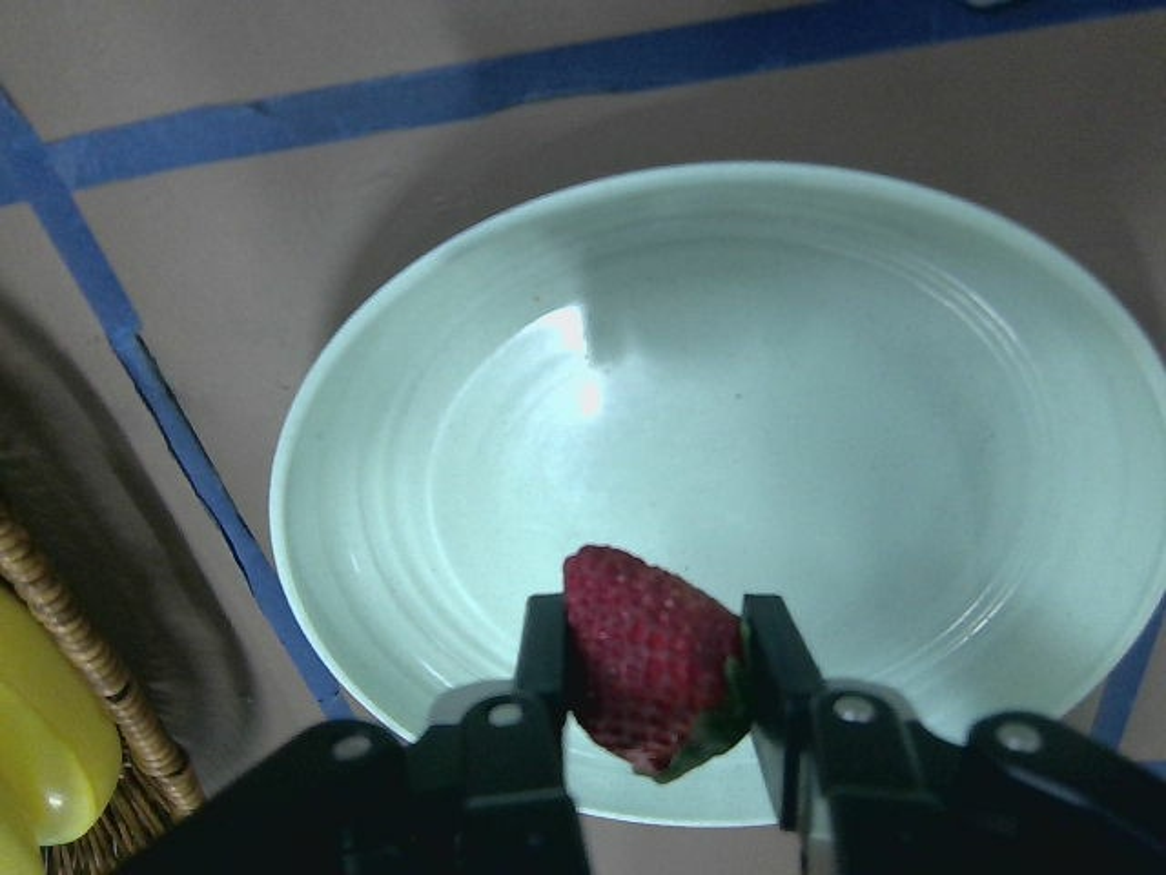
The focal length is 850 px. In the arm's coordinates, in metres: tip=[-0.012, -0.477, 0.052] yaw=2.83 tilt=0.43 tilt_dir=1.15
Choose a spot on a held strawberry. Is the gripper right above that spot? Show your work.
Held strawberry: pixel (642, 679)
Spot straight below the gripper: (658, 641)
Offset right in the image ≈ -0.003 m
Offset up in the image ≈ 0.015 m (measured parallel to the ground, though from here the point appears below the landing spot)
Image right, in the arm's axes = (cos(yaw), sin(yaw)) = (cos(2.83), sin(2.83)) = (-0.952, 0.307)
Image up, in the arm's axes = (-sin(yaw), cos(yaw)) = (-0.307, -0.952)
Move = offset right * image right + offset up * image up = -0.003 * (-0.952, 0.307) + 0.015 * (-0.307, -0.952) = (-0.002, -0.015) m
New position = tip + move = (-0.012, -0.477) + (-0.002, -0.015) = (-0.014, -0.492) m
Length of the move = sqrt((-0.002)^2 + (-0.015)^2) = 0.015 m
Lined up (within 0.02 m)? 0.015 < 0.02, so yes
